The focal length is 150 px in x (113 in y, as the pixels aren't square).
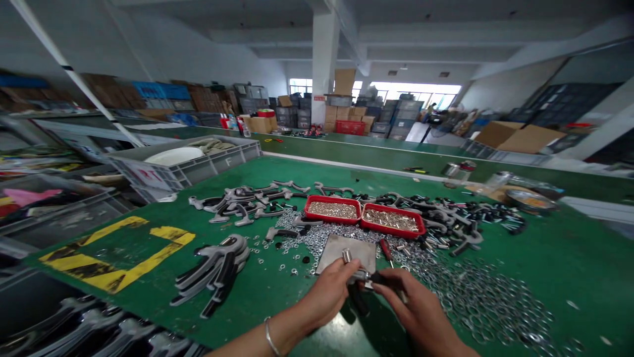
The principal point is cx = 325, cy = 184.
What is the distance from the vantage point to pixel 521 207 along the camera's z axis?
739mm

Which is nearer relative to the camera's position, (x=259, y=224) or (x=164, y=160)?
(x=259, y=224)

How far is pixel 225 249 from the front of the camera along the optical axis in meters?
0.37

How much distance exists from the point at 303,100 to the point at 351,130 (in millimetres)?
4812

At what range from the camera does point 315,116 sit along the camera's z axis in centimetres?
446.3

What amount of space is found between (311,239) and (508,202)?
1001 millimetres

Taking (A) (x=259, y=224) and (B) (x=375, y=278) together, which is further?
(A) (x=259, y=224)

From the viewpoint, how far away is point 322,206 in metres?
0.61

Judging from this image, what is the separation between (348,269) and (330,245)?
193mm

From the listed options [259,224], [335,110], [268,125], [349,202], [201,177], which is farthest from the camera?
[335,110]

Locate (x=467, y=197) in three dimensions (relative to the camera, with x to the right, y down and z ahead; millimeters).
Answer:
(731, 92, 797)

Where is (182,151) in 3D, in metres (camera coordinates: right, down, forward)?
(-0.825, -0.256, 0.883)

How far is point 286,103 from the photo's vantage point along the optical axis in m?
4.05

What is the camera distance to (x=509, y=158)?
1.34 meters

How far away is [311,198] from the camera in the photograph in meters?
0.60

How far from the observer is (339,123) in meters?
3.32

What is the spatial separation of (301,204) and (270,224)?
6.20 inches

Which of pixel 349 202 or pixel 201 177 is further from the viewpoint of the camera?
pixel 201 177

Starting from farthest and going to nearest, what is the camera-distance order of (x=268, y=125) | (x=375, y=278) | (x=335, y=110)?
1. (x=335, y=110)
2. (x=268, y=125)
3. (x=375, y=278)

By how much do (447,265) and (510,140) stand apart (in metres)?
1.75

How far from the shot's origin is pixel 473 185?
0.90m

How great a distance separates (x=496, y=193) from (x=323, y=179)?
904 mm

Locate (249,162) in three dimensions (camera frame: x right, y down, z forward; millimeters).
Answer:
(-508, -194, 1020)
